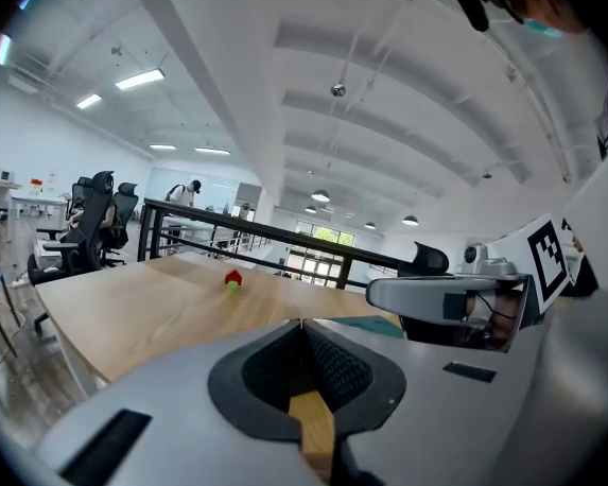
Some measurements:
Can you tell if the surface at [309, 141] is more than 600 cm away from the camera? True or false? false
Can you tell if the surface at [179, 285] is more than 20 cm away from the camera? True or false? true
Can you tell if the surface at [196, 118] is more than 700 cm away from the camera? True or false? false
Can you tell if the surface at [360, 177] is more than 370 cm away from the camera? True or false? true
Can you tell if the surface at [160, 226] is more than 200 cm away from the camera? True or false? false
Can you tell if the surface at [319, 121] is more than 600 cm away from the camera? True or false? false
